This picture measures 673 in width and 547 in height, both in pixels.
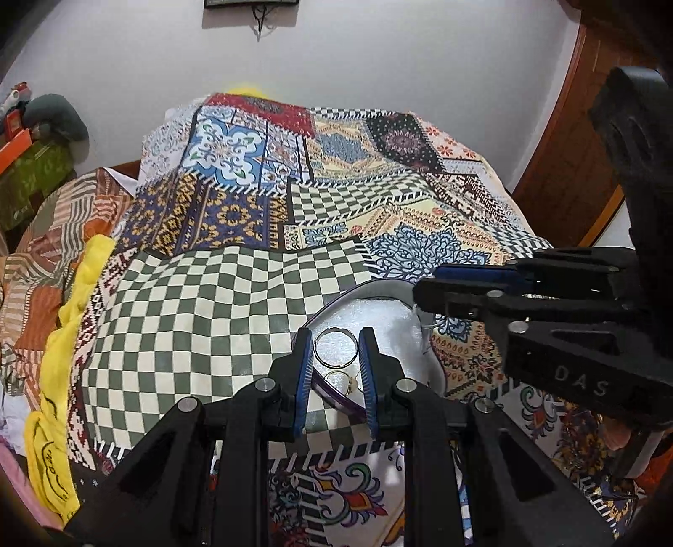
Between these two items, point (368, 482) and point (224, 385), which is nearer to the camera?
point (368, 482)

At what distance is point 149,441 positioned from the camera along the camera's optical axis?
45 mm

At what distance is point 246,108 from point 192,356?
1.548 ft

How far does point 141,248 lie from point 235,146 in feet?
0.69

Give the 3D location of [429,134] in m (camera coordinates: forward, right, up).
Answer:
(0.567, 0.236, 0.349)

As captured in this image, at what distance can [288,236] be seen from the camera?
28.4cm

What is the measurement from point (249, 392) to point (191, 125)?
42.7cm

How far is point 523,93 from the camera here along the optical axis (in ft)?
3.67

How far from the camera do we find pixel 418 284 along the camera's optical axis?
0.13m

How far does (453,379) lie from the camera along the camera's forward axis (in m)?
0.17

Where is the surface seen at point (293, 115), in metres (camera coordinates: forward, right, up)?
(0.524, -0.104, 0.367)

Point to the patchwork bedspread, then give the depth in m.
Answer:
[236, 303], 0.192 m

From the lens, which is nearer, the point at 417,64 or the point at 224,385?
the point at 224,385

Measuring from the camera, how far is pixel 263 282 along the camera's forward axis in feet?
0.72

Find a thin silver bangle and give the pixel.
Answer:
[337, 348]

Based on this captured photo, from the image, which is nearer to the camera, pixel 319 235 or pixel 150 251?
pixel 150 251

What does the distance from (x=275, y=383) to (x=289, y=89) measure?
1.29 m

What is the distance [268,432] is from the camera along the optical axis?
2.60 inches

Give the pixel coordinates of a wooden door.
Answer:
(589, 139)

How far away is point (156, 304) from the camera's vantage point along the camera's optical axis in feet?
0.54
